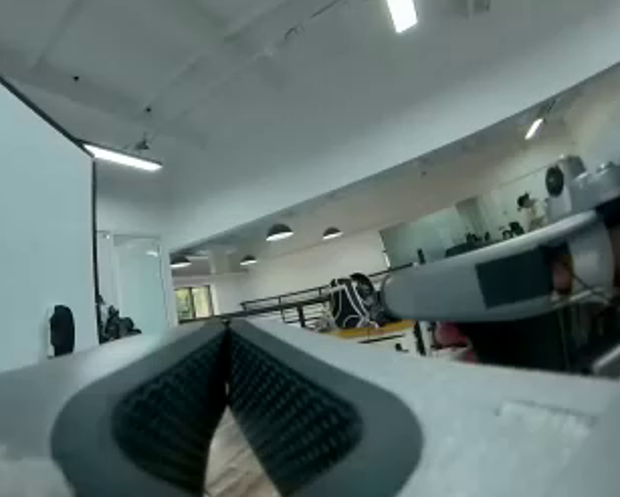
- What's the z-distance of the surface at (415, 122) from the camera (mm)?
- 3423 millimeters
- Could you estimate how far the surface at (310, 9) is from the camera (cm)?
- 265 centimeters
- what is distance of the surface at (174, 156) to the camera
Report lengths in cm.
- 443 centimeters
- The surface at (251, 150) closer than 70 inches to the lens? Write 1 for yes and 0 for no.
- 0
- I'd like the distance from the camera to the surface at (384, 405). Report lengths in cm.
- 6 centimeters
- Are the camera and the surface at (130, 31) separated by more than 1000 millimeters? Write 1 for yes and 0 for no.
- 1
